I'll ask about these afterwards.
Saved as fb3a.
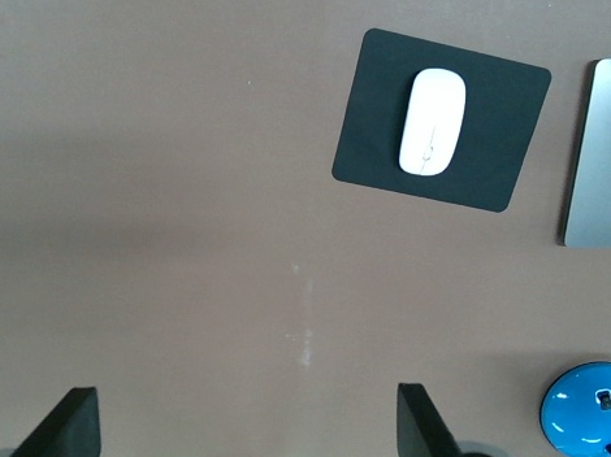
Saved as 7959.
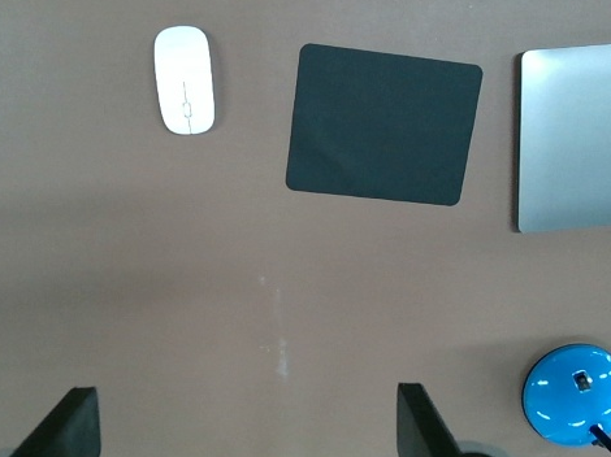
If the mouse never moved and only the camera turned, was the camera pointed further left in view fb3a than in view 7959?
Yes
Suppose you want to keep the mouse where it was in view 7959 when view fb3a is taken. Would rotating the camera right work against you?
No
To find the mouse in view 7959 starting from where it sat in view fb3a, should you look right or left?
Left
